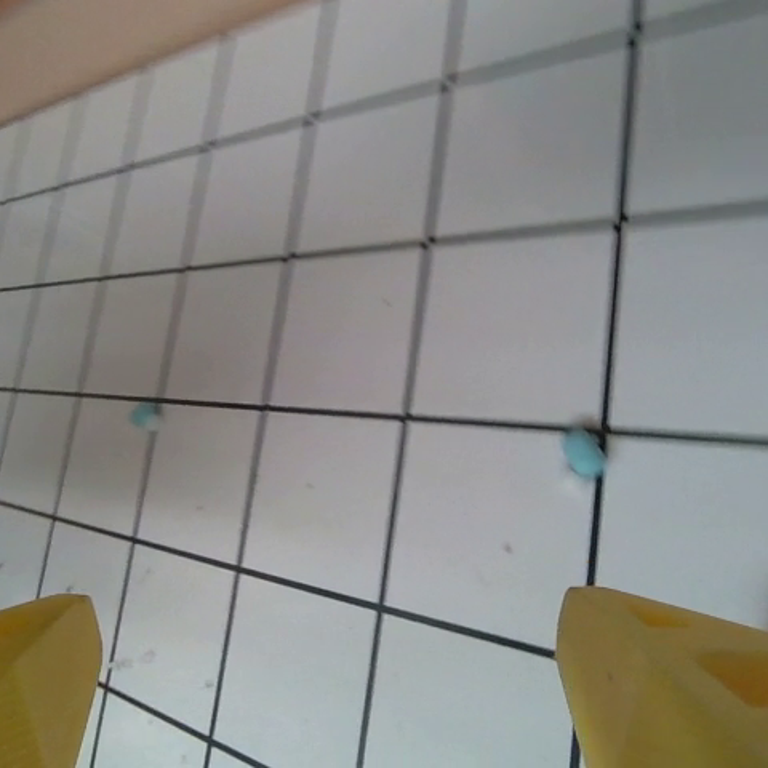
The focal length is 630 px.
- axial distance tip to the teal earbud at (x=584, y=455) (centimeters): 16.4
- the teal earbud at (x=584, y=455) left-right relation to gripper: right
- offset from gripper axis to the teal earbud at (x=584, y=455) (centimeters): right: 11.5; down: 7.4
